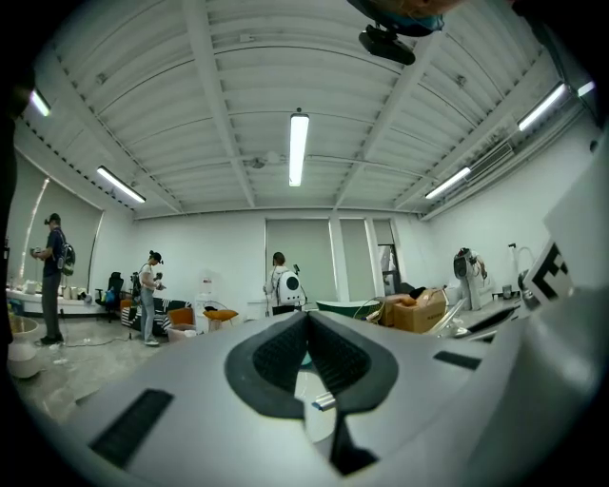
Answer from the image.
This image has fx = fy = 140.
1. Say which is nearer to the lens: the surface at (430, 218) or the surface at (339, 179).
The surface at (339, 179).
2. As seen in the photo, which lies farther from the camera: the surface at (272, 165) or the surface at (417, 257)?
The surface at (417, 257).
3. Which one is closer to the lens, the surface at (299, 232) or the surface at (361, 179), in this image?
The surface at (361, 179).
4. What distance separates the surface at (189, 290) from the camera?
2.5 m.
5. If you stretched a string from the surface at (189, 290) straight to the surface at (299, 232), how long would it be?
2.8 m.
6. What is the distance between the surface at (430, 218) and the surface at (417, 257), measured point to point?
1.5 m.
